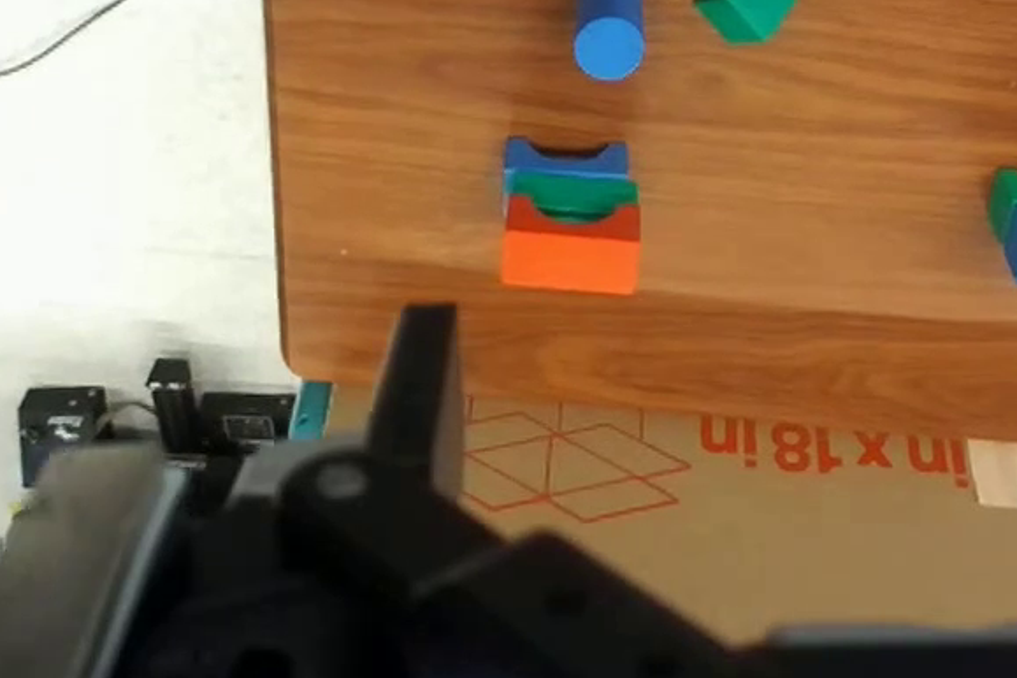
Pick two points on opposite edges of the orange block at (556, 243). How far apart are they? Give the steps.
Actual span ≈ 6.3 cm
Opposite edges: (504, 240), (637, 250)
Span in pixels = sqrt((637 - 504)^2 + (250 - 240)^2) = 133 px
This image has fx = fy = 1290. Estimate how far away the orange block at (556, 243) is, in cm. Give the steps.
Depth = focal length * actual span / span in pixels = 1290 * 6.3 / 133 = 61.1 cm
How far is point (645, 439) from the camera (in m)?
0.74
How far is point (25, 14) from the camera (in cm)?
146.9
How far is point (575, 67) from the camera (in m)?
0.61
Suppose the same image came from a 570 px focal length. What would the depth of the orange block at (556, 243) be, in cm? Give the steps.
Depth = focal length * actual span / span in pixels = 570 * 6.3 / 133 = 27.0 cm
